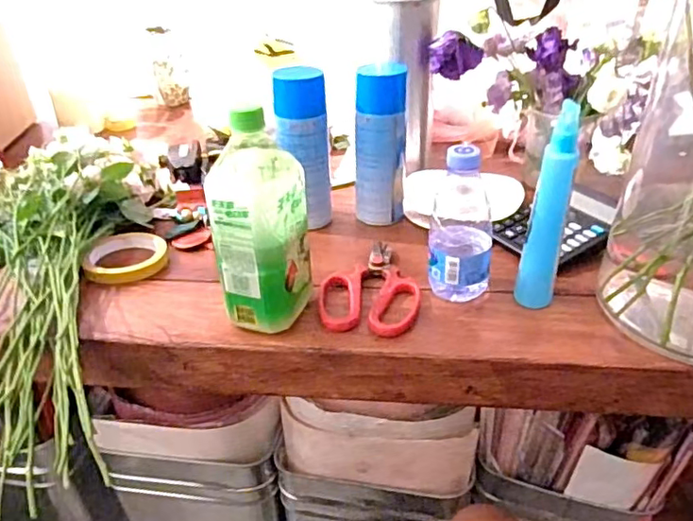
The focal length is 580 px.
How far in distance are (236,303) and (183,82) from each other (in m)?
0.792

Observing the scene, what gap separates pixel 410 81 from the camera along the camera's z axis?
82.9 cm

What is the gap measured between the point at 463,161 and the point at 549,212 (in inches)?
3.86

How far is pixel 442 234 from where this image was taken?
24.06 inches

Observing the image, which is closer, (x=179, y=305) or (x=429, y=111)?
(x=179, y=305)

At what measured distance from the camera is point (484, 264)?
1.976 ft

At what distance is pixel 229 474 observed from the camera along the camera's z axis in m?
0.898

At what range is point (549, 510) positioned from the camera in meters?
0.841

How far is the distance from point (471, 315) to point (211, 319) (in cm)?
27.4

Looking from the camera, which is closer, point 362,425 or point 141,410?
point 362,425

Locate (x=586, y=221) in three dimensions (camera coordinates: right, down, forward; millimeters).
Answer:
(294, -47, 703)

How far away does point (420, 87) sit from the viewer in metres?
0.837

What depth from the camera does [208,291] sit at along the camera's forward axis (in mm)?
656

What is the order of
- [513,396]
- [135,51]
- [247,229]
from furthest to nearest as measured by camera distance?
[135,51] → [513,396] → [247,229]

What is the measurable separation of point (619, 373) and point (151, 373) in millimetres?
466

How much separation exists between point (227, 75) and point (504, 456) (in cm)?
91.2

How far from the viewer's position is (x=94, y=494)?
1.023m

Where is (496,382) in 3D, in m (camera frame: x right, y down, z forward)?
(0.147, 0.120, 0.559)

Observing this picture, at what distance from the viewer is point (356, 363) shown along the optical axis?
564mm

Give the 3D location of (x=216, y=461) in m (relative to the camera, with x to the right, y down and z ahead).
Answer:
(-0.203, 0.316, 0.893)

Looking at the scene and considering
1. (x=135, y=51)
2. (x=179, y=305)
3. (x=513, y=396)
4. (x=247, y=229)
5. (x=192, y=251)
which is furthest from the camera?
(x=135, y=51)

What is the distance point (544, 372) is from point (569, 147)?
0.697 feet

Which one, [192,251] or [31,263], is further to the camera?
[192,251]
